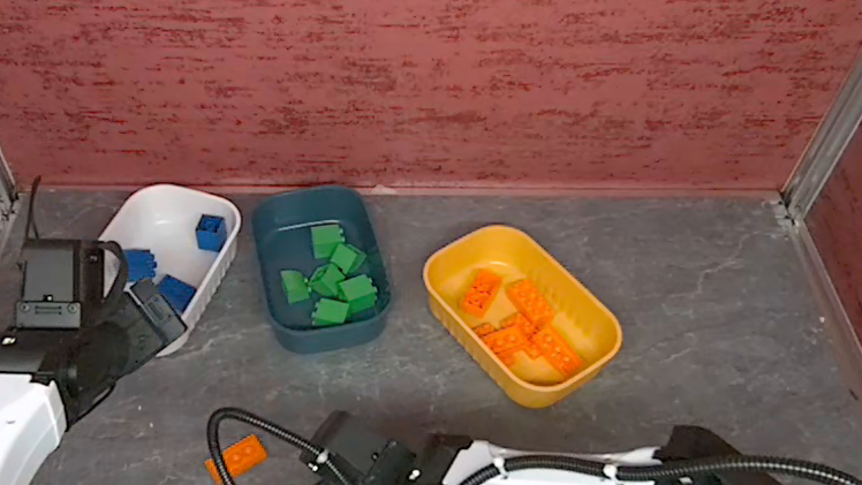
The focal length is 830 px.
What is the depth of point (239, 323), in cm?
109.2
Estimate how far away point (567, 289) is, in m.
1.061
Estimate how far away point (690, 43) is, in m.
1.063
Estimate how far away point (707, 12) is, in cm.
102.7
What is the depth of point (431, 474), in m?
0.663
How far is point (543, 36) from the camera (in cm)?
105.5
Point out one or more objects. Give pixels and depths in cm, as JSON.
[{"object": "orange lego", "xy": [539, 310], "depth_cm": 108.0}, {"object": "orange lego", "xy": [512, 348], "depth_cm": 104.5}, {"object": "dark teal plastic bin", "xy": [327, 286], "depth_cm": 110.4}]
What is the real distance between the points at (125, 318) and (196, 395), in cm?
27.1
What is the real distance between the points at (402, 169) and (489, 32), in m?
0.263
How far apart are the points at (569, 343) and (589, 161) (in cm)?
31.0
